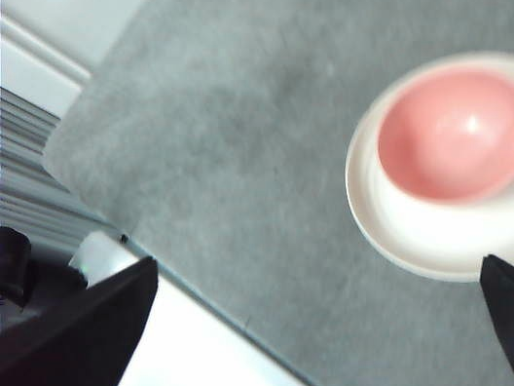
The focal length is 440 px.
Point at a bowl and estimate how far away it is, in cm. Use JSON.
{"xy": [456, 131], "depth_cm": 40.1}
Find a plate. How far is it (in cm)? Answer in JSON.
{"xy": [468, 236], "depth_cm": 35.3}
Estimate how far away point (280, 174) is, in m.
0.479
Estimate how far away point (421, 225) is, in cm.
37.6
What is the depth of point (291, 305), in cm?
40.9
